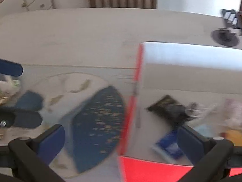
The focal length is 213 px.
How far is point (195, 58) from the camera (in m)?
0.360
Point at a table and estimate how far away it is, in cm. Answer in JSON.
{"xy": [102, 35], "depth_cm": 57.8}
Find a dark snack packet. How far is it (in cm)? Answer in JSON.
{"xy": [166, 104], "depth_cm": 35.8}
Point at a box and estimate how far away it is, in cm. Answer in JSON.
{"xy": [207, 69], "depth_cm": 36.9}
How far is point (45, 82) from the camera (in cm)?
46.3
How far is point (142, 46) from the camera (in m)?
0.357
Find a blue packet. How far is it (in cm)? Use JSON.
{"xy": [169, 146], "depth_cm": 31.7}
